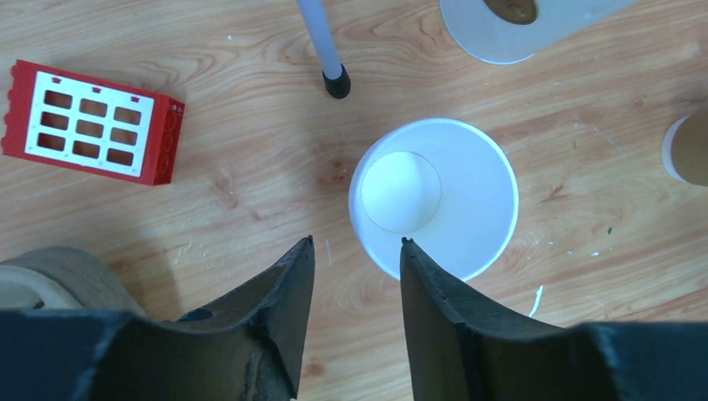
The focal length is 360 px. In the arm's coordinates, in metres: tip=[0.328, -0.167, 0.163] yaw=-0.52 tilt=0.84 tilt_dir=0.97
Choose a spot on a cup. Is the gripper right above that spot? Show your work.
Cup: pixel (433, 192)
Where the gripper would land: (339, 215)
Offset right in the picture ≈ 0.070 m
Offset up in the picture ≈ 0.021 m
Picture right, in the arm's axes = (cos(yaw), sin(yaw)) = (cos(-0.52), sin(-0.52)) = (0.868, -0.497)
Picture up, in the arm's axes = (-sin(yaw), cos(yaw)) = (0.497, 0.868)
Move = offset right × picture right + offset up × picture up = 0.070 × (0.868, -0.497) + 0.021 × (0.497, 0.868) = (0.071, -0.017) m
Target = tip + move = (0.328, -0.167) + (0.071, -0.017) = (0.399, -0.184) m
Length of the move = √(0.071² + (-0.017)²) = 0.073 m
Lined up (within 0.02 m)? 0.073 ≥ 0.02, so no
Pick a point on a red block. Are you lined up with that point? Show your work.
Red block: pixel (94, 125)
Where the gripper would land: (339, 215)
Offset right in the picture ≈ -0.168 m
Offset up in the picture ≈ 0.063 m
Picture right, in the arm's axes = (cos(yaw), sin(yaw)) = (cos(-0.52), sin(-0.52)) = (0.868, -0.497)
Picture up, in the arm's axes = (-sin(yaw), cos(yaw)) = (0.497, 0.868)
Move = offset right × picture right + offset up × picture up = -0.168 × (0.868, -0.497) + 0.063 × (0.497, 0.868) = (-0.115, 0.138) m
Target = tip + move = (0.328, -0.167) + (-0.115, 0.138) = (0.213, -0.029) m
Length of the move = √((-0.115)² + 0.138²) = 0.180 m
Lined up (within 0.02 m)? 0.180 ≥ 0.02, so no
